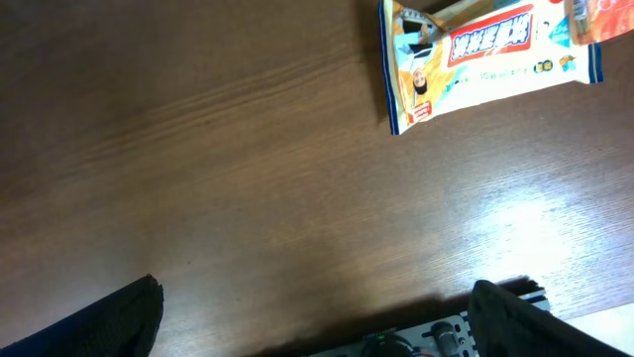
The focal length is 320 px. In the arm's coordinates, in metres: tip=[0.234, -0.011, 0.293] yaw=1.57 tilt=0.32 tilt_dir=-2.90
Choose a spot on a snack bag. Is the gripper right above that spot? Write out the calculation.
Snack bag: pixel (463, 60)
Where the gripper would land: (335, 178)
Gap right in the picture ≈ 0.129 m
Gap up in the picture ≈ 0.128 m
Picture right, in the arm's axes = (cos(yaw), sin(yaw)) = (cos(1.57), sin(1.57)) = (0.001, 1.000)
Picture up, in the arm's axes = (-sin(yaw), cos(yaw)) = (-1.000, 0.001)
Move = gap right × picture right + gap up × picture up = 0.129 × (0.001, 1.000) + 0.128 × (-1.000, 0.001) = (-0.128, 0.129) m
New position = tip + move = (0.234, -0.011) + (-0.128, 0.129) = (0.106, 0.118) m
Length of the move = √((-0.128)² + 0.129²) = 0.182 m
Lined up (within 0.02 m)? 0.182 ≥ 0.02, so no
